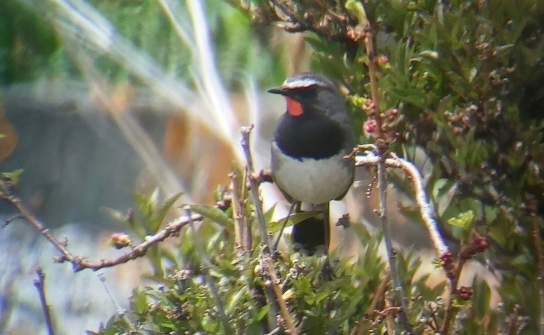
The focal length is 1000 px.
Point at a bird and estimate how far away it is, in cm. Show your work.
Pixel: (312, 154)
Edge pixels: (312, 72), (313, 253)
Size in the image = sqrt((313 - 312)^2 + (253 - 72)^2) = 181 px
Physical size ≈ 14.9 cm
Distance from the camera = focal length * physical size / size in the image = 1000 * 14.9 / 181 = 82.3 cm
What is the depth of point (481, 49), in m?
0.694
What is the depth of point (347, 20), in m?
0.757
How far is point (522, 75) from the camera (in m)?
0.728
